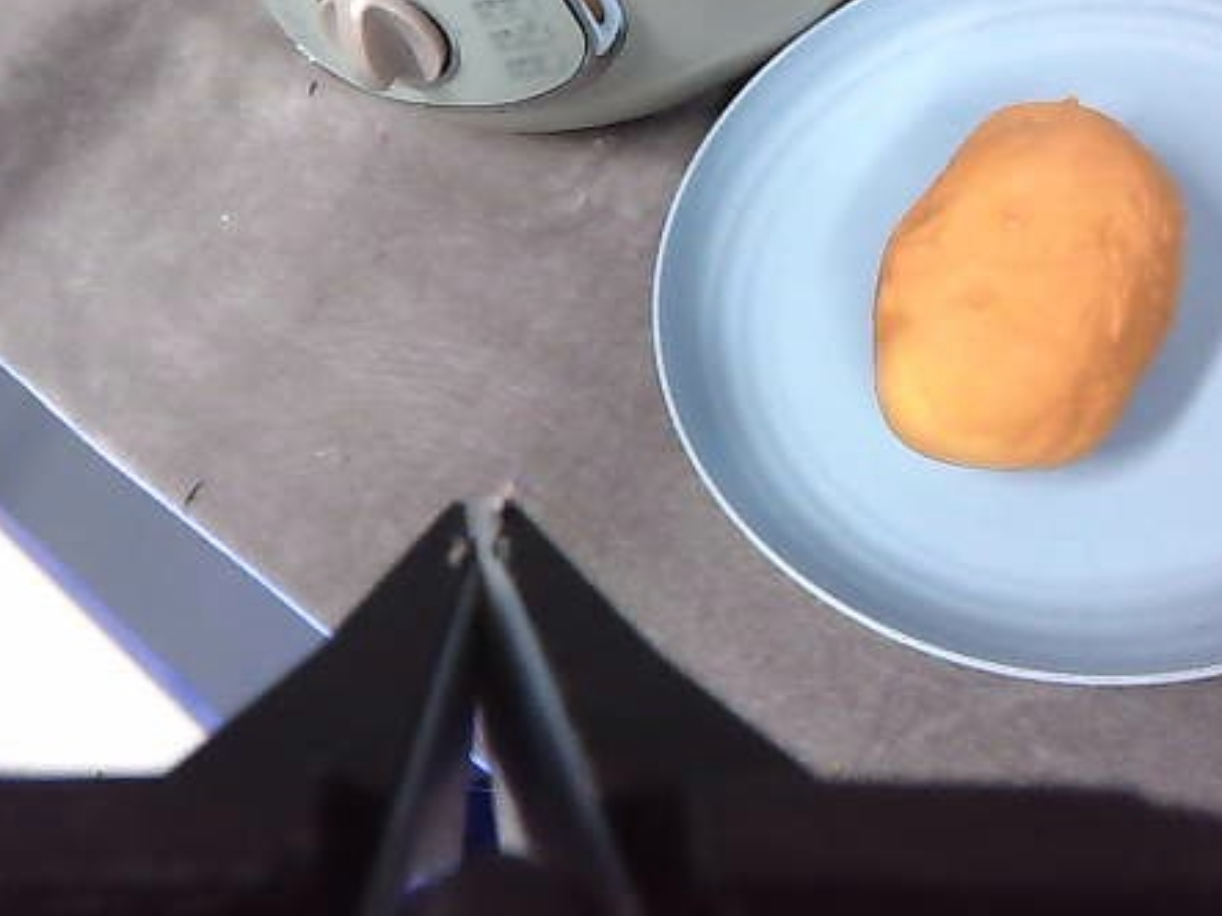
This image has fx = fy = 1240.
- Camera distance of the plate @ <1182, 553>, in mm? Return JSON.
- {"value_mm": 282}
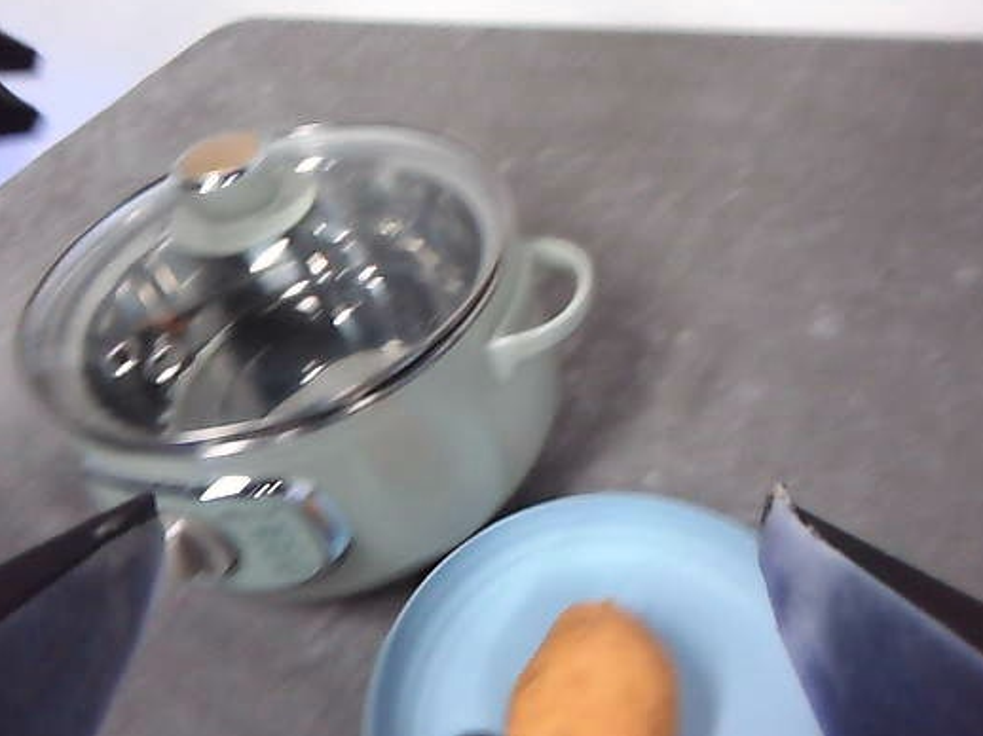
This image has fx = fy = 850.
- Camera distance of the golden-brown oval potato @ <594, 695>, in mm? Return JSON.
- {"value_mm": 311}
